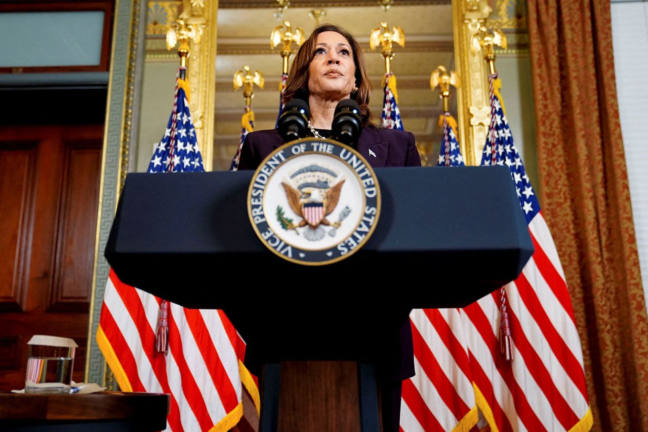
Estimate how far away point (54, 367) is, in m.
1.497
